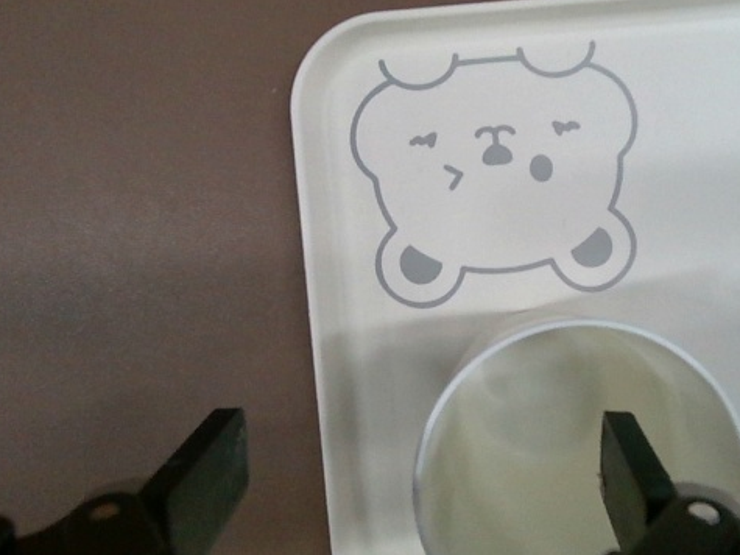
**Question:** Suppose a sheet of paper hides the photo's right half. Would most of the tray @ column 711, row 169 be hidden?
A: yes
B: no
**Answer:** A

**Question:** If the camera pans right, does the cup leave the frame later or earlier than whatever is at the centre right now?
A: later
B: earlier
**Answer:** A

